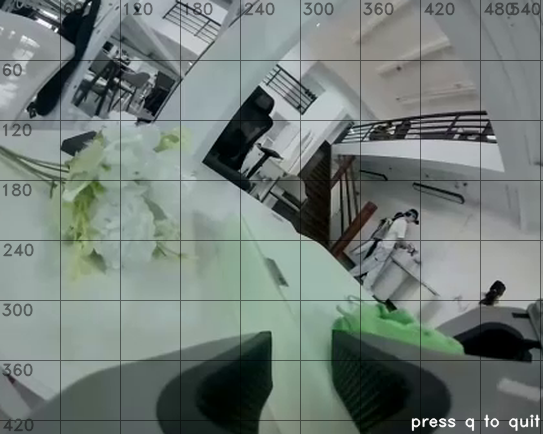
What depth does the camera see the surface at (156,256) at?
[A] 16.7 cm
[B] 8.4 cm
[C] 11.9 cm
A
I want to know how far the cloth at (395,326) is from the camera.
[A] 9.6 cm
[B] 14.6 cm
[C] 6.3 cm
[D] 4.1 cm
A
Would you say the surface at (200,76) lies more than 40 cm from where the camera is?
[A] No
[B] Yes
B
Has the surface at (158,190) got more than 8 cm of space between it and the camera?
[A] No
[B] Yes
B
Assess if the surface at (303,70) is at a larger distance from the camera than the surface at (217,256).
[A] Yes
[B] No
A
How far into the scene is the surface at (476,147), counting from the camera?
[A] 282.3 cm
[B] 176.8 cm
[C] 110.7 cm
B
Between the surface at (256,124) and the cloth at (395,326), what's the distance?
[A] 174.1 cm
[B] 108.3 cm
A
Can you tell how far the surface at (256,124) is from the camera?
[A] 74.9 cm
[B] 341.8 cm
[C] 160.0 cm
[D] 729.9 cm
C
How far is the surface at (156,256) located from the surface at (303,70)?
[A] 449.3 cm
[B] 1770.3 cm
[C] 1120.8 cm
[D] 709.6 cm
D
